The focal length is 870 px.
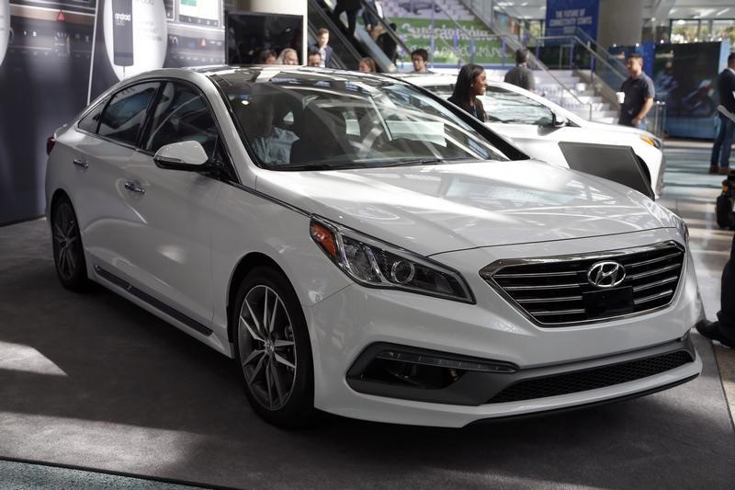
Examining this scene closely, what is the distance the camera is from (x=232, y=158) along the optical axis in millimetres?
3729

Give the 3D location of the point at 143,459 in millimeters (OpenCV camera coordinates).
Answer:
(-828, 792, 3209)

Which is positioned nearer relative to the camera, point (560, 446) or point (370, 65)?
point (560, 446)

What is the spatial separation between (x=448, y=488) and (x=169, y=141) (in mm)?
2278

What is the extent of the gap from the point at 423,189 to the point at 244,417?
1.20 m

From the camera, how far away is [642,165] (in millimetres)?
8984

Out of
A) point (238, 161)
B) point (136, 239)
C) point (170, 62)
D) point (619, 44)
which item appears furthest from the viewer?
point (619, 44)

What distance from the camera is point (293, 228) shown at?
10.6 ft

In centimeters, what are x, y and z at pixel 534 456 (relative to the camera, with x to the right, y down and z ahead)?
(63, 79, 326)

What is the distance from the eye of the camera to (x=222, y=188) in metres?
3.72

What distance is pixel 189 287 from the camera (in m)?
3.92

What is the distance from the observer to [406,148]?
4.13 meters

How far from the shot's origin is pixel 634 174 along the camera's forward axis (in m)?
8.39

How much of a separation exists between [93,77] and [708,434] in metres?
7.73

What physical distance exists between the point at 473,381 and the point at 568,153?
6.35 metres

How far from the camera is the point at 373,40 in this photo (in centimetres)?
1828

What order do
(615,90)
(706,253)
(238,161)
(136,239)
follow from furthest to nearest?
(615,90) > (706,253) > (136,239) > (238,161)

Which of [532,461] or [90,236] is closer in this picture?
[532,461]

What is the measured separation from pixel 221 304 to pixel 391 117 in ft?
4.28

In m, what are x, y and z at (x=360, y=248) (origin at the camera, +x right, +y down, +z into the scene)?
(-0.02, 0.01, 3.04)

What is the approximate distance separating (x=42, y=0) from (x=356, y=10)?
10.0m

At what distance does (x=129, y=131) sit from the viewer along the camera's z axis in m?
4.73
